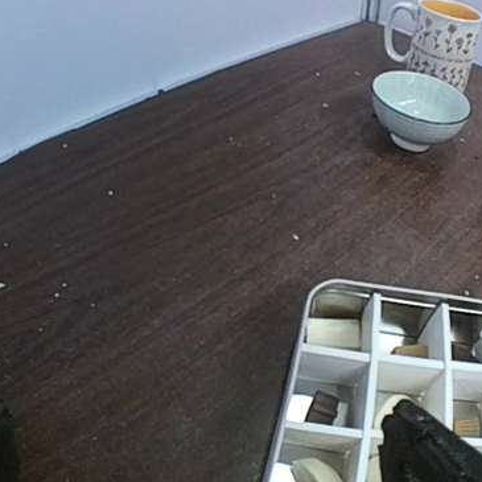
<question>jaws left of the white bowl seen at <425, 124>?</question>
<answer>yep</answer>
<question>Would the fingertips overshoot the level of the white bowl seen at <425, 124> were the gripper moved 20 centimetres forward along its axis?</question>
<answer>nope</answer>
